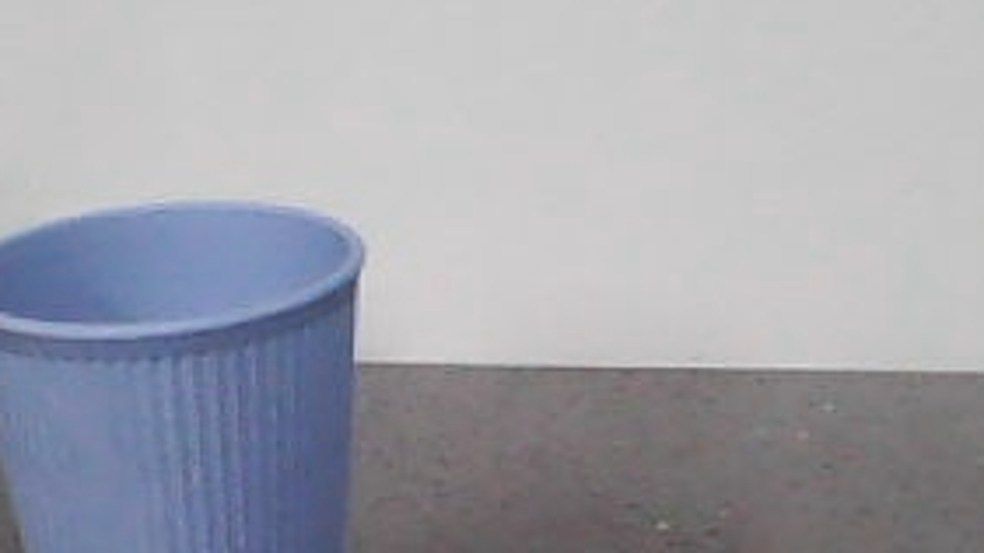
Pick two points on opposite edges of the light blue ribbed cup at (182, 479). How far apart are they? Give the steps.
True size ≈ 6.8 cm
Edges: (18, 526), (348, 432)
Size in the image = sqrt((348 - 18)^2 + (526 - 432)^2) = 343 px
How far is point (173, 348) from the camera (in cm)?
30.4
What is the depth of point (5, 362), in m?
0.318
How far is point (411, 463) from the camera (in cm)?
50.3
